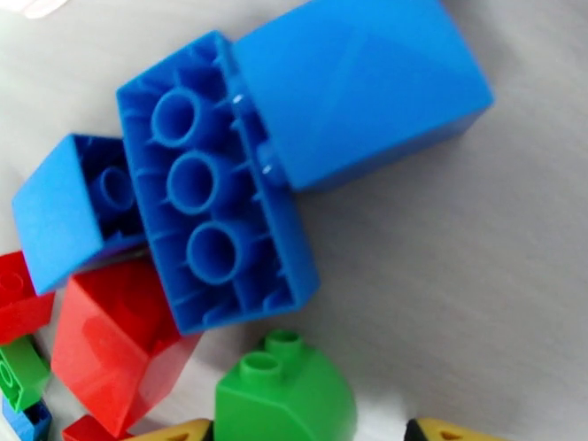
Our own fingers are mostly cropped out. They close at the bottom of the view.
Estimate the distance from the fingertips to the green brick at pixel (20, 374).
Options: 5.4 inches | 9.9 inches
5.4 inches
